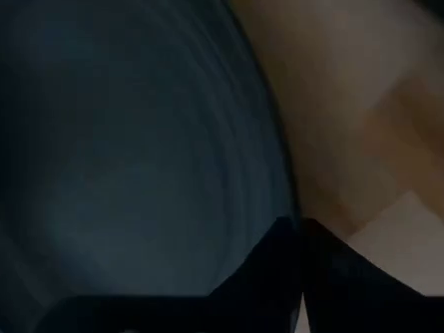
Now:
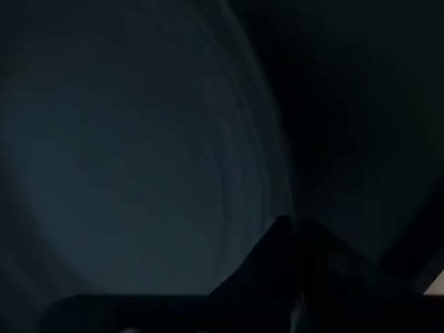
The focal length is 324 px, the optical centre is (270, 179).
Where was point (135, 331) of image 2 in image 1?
on the gripper
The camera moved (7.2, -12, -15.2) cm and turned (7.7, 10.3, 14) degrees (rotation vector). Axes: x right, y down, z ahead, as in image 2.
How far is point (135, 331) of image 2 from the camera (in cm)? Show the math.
In image 1: it moves with the camera, so can't triangulate
Depth by eye ≈ 3.6 cm
